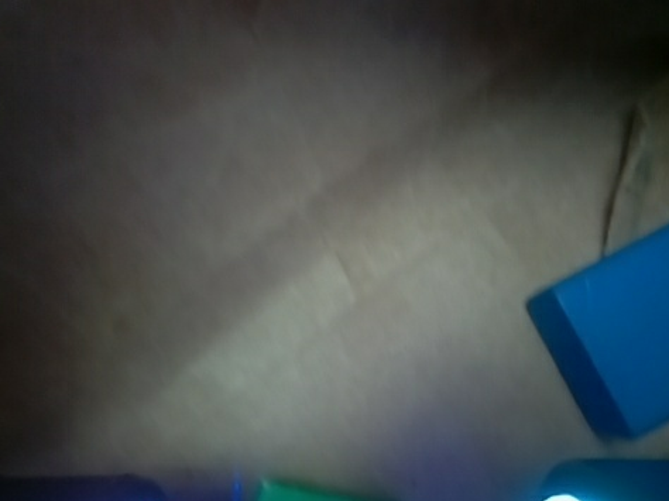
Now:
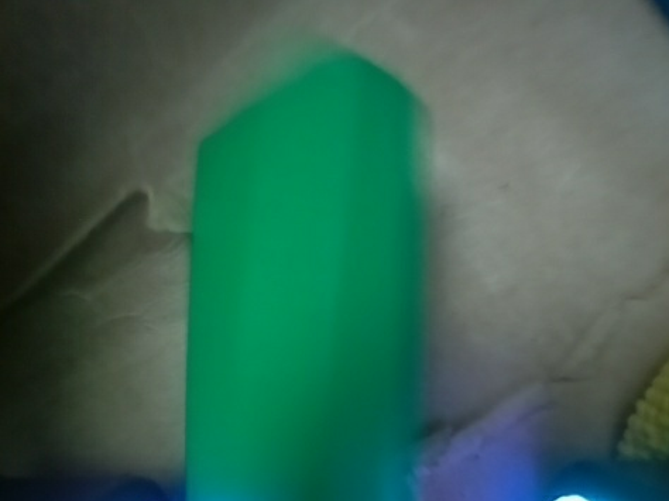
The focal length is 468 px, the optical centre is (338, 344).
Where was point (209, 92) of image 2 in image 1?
[177, 392]
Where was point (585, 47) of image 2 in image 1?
[477, 373]
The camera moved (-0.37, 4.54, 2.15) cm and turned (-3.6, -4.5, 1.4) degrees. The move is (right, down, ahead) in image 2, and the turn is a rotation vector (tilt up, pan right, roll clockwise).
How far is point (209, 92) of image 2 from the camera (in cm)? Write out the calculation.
Same point in image 1: (177, 392)
Lens distortion: too large to triangulate
Depth ≈ 7.4 cm
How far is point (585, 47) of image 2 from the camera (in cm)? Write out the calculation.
Same point in image 1: (477, 373)
Lens distortion: too large to triangulate
Depth ≈ 6.8 cm
